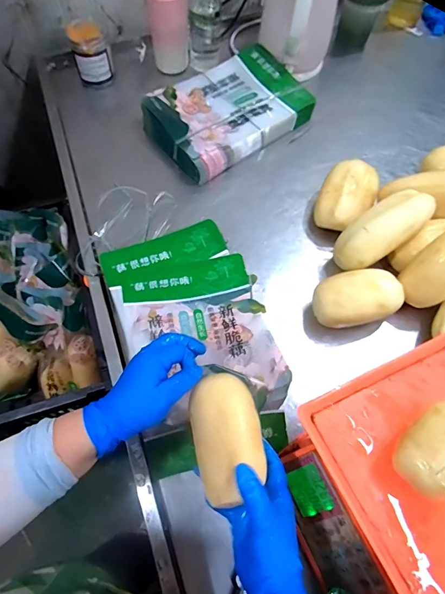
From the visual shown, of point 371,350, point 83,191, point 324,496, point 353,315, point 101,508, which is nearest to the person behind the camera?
point 324,496

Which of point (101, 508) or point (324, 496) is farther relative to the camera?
point (101, 508)

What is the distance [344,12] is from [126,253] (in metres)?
0.786

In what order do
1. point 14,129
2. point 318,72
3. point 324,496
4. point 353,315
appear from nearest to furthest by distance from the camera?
point 324,496, point 353,315, point 318,72, point 14,129

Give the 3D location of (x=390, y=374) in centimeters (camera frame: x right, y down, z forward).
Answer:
(20.4, 9.9, 46.0)

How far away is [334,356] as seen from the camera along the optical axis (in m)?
0.605

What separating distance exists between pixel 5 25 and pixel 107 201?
53.8cm

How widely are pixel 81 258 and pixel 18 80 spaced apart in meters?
0.652

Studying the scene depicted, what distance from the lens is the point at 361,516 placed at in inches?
14.94

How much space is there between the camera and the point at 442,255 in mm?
572

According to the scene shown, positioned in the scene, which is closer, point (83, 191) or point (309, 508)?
point (309, 508)

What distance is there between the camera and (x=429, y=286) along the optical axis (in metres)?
0.577

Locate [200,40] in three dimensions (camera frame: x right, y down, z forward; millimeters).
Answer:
(-52, -561, 900)

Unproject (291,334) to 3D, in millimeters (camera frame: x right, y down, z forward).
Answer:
(111, 67, 619)

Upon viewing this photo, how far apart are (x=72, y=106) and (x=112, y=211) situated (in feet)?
1.097

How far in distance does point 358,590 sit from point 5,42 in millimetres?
1226

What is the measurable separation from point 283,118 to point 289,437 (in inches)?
24.64

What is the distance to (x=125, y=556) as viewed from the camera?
0.908 m

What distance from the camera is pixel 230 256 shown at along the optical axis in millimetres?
628

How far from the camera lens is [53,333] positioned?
0.648m

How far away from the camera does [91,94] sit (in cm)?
89.6

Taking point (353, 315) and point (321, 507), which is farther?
point (353, 315)

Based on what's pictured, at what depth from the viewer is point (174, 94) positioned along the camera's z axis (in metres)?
0.813
